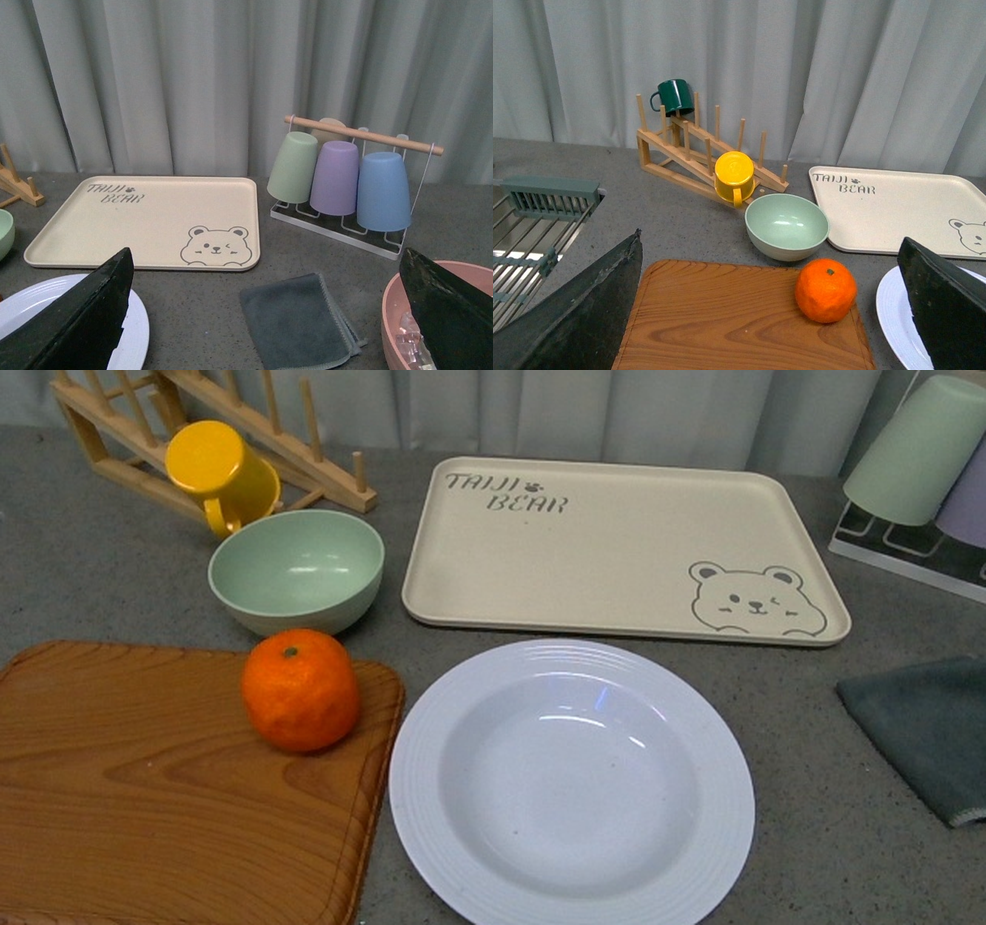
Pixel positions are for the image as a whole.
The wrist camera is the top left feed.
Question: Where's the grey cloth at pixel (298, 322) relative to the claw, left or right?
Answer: right

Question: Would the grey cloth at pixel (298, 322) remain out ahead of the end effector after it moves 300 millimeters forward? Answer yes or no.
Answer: no

